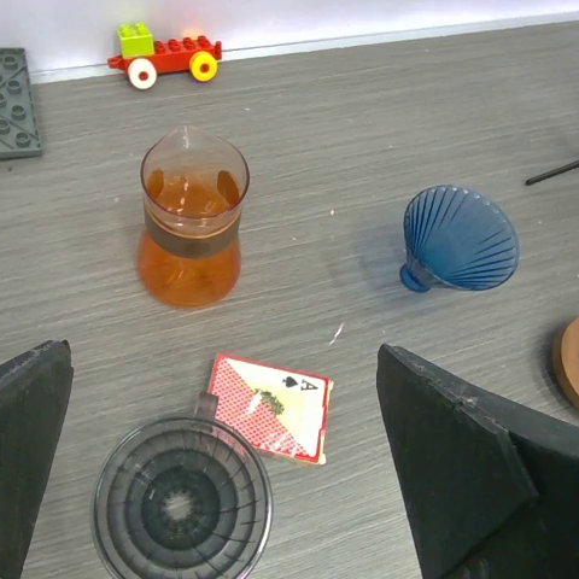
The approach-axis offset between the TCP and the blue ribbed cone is 23.9 centimetres.
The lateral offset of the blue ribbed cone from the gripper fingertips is 19.7 centimetres right.
